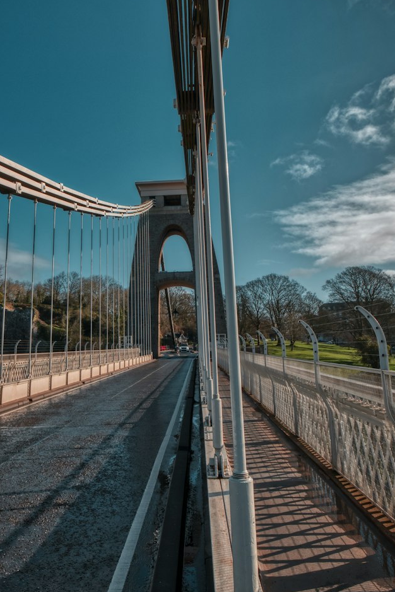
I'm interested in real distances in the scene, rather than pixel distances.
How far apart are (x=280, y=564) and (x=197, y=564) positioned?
2.39ft

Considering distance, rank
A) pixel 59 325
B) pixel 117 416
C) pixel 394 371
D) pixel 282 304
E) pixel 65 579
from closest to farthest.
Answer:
pixel 65 579, pixel 394 371, pixel 117 416, pixel 282 304, pixel 59 325

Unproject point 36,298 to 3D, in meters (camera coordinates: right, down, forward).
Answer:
(-17.81, 0.21, 53.22)

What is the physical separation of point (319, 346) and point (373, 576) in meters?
4.18

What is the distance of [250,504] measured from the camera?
8.16ft

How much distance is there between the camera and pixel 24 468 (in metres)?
6.45

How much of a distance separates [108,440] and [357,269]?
15.8 feet

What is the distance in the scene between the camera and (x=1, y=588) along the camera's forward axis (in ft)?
10.7

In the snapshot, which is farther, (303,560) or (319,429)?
(319,429)

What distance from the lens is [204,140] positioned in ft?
25.1

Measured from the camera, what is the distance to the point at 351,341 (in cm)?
629

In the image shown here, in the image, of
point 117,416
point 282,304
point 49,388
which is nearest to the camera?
point 117,416

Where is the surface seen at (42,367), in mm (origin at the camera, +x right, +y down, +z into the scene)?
(-6411, 2918, 20224)

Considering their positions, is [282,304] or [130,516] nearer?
[130,516]

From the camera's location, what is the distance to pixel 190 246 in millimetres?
56177

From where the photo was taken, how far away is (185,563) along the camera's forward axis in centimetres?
394

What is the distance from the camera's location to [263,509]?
4.58 metres

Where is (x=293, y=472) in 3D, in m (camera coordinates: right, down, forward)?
(1.06, 1.95, 5.92)

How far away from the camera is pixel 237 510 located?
2467 millimetres

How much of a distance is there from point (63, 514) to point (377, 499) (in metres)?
2.81

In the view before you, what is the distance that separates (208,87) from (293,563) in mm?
6973

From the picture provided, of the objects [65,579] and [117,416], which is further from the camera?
[117,416]

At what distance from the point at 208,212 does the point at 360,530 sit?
15.0 feet
